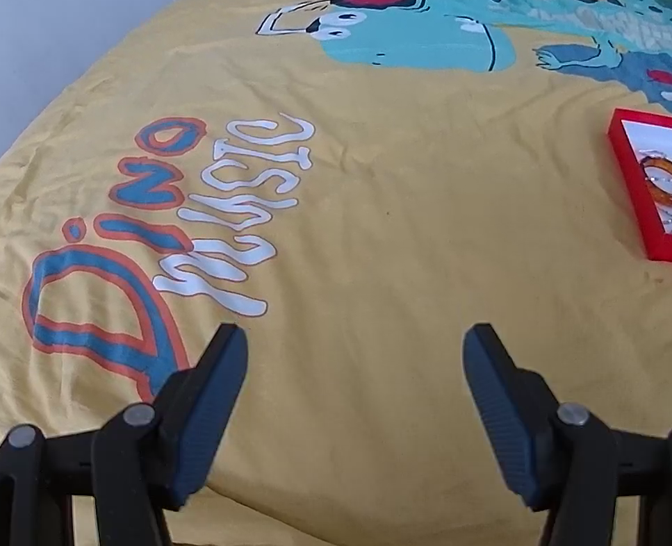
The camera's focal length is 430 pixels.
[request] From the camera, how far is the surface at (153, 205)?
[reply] Depth: 42.0 cm.
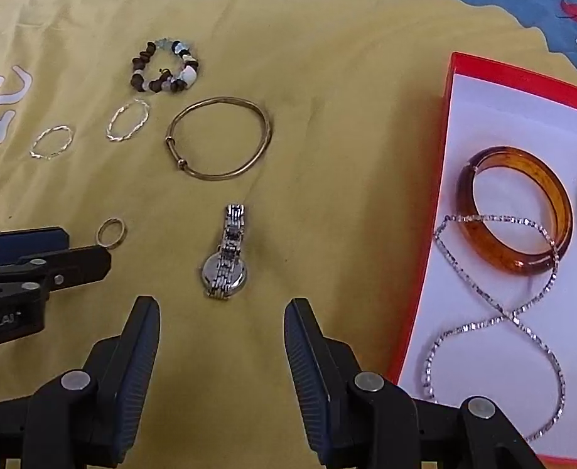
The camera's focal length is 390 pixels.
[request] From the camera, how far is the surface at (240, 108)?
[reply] Depth: 25.0 cm.
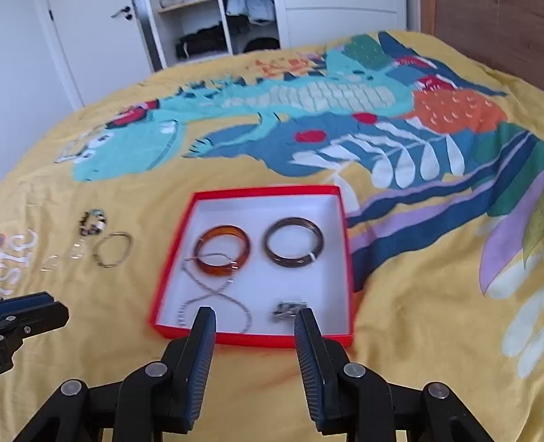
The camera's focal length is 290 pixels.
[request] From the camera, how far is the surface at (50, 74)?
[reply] Depth: 162.6 cm.
